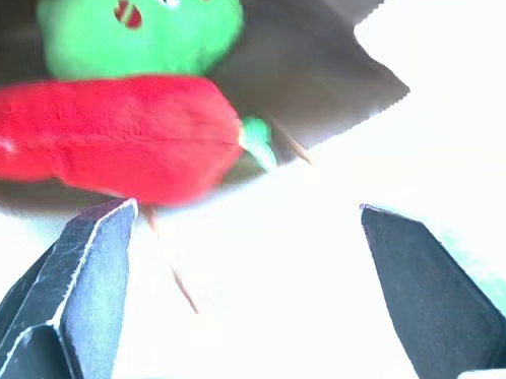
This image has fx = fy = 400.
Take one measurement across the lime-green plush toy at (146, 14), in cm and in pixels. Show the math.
True span ≈ 11.6 cm
Opposite edges: (37, 18), (243, 11)
Span in the image = sqrt((243 - 37)^2 + (18 - 11)^2) = 206 px
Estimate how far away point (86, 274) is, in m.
0.069
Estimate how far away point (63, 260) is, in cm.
7.0
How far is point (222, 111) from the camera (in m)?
0.156
